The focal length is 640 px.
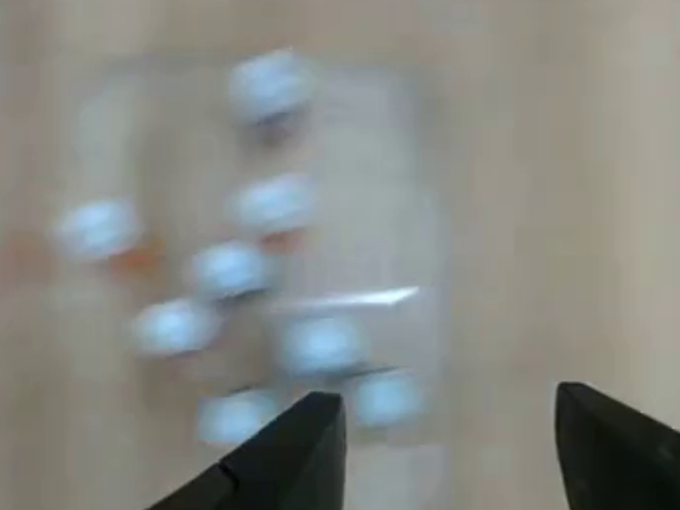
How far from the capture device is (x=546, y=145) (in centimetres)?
26.4

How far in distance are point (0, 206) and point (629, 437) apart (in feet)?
0.775

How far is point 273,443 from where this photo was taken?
7.8 cm

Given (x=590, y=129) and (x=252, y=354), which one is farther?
(x=590, y=129)

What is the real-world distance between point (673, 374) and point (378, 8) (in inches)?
7.65

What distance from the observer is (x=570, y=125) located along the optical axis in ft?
0.873

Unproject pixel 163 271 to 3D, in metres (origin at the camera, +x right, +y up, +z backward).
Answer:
(-0.066, -0.007, -0.245)

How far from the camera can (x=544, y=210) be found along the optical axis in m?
0.260

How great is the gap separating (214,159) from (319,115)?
0.146ft

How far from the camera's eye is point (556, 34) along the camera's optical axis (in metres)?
0.272

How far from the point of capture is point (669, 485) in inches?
2.58

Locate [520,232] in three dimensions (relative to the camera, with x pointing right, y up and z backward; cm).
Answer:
(7.4, 0.9, -25.7)

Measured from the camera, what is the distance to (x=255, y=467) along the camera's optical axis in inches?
2.80

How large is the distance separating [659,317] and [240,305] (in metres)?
0.172

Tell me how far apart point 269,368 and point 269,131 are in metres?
0.093

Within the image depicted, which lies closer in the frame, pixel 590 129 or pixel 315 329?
pixel 315 329

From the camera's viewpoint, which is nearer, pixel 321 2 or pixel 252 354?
pixel 252 354

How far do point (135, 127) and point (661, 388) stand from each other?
0.234 metres

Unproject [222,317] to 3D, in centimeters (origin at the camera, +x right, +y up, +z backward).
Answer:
(-4.4, -2.4, -24.3)

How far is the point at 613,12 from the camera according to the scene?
275 millimetres

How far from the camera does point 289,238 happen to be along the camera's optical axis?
0.250m
